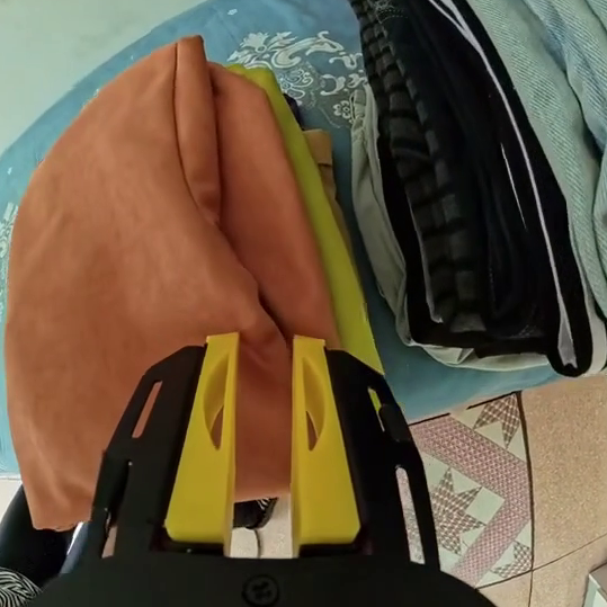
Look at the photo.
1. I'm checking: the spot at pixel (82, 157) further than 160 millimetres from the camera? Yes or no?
yes
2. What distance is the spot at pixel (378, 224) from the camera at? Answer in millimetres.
The scene depth at the spot at pixel (378, 224) is 345 millimetres.
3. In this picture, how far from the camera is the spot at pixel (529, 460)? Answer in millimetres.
Along the camera's viewing axis, the spot at pixel (529, 460) is 743 millimetres out.
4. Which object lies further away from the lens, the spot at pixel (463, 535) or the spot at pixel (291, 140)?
For the spot at pixel (463, 535) versus the spot at pixel (291, 140), the deeper object is the spot at pixel (463, 535).
